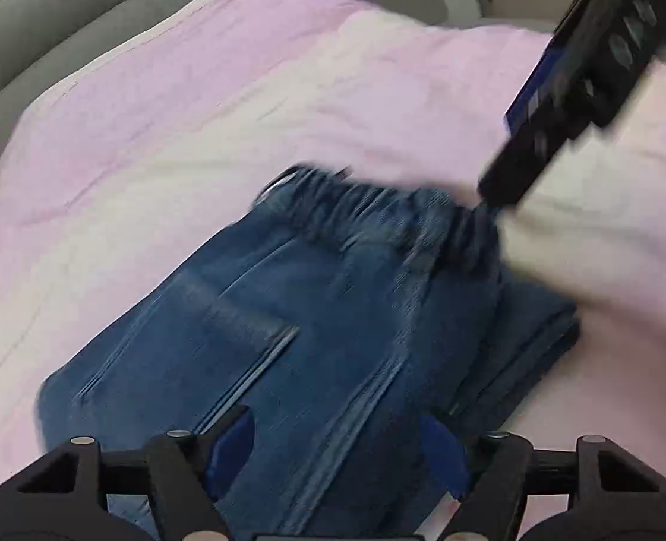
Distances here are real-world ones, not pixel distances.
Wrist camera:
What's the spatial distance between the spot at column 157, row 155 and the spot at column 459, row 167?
419mm.
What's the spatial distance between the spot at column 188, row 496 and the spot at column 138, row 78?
843mm.
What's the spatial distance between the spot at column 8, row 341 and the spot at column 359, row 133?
468mm.
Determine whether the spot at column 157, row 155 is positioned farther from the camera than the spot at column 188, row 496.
Yes.
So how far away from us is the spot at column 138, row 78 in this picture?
726mm.
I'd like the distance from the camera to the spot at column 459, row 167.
358mm.
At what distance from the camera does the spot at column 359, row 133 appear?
441mm.
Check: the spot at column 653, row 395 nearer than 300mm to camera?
Yes.
